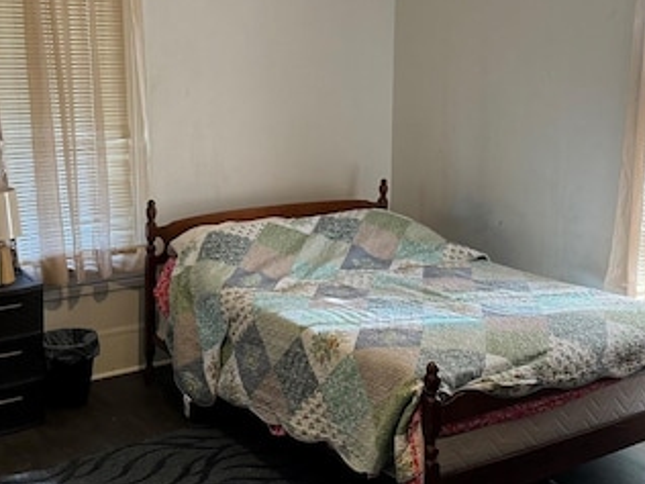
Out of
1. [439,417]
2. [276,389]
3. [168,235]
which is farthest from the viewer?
[168,235]

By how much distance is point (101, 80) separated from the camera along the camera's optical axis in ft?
13.2

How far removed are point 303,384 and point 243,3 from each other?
2.14m

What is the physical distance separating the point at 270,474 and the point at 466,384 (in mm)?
989

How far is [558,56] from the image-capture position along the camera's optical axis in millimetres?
4051

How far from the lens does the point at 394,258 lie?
13.7 ft

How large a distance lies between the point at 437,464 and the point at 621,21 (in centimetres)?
214

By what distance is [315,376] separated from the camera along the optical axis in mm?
3032

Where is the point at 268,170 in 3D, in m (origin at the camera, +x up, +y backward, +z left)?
(0.37, -4.64, 0.28)

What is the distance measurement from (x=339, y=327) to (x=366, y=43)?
2.24m

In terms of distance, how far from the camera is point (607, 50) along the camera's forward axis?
383cm

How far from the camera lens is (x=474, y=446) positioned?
2752mm

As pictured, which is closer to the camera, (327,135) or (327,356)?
(327,356)

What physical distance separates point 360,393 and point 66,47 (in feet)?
6.78

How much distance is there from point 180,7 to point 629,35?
203 cm

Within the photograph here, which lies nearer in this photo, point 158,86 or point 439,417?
point 439,417

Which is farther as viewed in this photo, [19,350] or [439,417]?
[19,350]

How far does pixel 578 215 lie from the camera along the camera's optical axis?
13.3ft

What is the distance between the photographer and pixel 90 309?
426cm

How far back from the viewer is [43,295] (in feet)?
13.2

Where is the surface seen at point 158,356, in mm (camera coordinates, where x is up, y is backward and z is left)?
(-554, -4468, 800)

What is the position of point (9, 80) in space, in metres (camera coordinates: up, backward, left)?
(0.68, -3.81, 1.31)

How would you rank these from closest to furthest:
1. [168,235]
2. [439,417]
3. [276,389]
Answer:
[439,417]
[276,389]
[168,235]
